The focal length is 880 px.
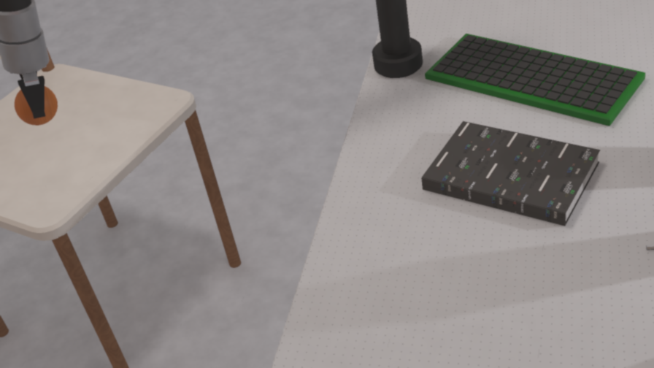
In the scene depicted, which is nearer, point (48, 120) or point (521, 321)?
point (521, 321)

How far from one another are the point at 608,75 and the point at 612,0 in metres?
0.256

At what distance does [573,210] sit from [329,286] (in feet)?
1.061

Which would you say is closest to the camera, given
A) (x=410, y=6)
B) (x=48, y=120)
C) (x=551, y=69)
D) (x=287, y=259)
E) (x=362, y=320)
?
(x=362, y=320)

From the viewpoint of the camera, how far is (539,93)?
4.204 ft

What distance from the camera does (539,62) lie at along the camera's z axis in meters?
1.344

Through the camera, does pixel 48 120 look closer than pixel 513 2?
Yes

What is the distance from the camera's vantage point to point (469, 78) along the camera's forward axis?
1.340 m

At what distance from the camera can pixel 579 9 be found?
1.479 m

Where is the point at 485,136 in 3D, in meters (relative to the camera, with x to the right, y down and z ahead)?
(0.219, -0.066, 1.217)

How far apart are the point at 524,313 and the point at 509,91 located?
424 mm

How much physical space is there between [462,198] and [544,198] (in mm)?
108

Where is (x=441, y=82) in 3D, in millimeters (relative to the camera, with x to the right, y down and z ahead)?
(179, -158, 1367)

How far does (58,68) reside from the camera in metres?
1.897

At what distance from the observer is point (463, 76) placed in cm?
134.8

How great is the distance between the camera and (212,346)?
1831 millimetres

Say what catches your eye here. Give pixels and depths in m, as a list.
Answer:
- book [512,171]: 1.150 m
- keyboard [538,78]: 1.312 m

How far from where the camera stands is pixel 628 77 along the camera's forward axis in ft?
4.205
